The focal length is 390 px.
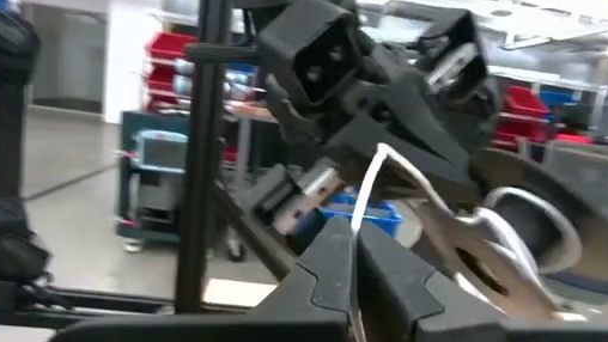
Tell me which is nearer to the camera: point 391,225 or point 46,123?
point 391,225

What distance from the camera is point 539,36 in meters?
4.593

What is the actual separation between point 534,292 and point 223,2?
1.504 ft

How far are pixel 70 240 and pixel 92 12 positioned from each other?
3.735 metres

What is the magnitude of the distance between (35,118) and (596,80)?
7.326m

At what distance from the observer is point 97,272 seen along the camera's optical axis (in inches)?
82.84

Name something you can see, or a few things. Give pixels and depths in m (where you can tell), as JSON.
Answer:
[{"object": "reel", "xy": [532, 232], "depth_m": 0.145}, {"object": "white cord", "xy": [368, 190]}]

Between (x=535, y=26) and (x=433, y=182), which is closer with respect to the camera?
(x=433, y=182)

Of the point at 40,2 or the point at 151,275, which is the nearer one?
the point at 151,275

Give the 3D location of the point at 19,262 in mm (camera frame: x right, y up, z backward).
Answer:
(-384, -124, -533)

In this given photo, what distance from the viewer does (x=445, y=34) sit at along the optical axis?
244mm

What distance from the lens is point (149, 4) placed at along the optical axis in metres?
4.944

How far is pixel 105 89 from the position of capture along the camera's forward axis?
517.2cm

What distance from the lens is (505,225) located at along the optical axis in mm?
145

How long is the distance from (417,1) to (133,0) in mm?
3537

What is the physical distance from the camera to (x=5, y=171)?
1.771 ft

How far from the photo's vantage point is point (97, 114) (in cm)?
529.8

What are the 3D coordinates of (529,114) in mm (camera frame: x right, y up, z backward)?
(2269, 571, -3795)
